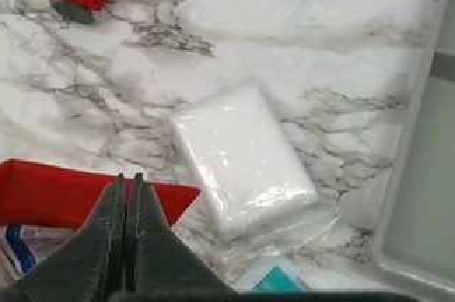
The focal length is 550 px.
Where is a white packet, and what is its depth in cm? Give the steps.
Location: (256, 185)
Opposite edges: (215, 97), (272, 223)
Span in the image = √((272 - 215)² + (223 - 97)²) = 138 px
Actual span ≈ 9.4 cm
Distance from the camera = focal length · actual span / span in the image = 550 · 9.4 / 138 = 37.5 cm
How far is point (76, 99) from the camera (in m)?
0.43
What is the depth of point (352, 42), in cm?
40.4
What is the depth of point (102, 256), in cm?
9.4
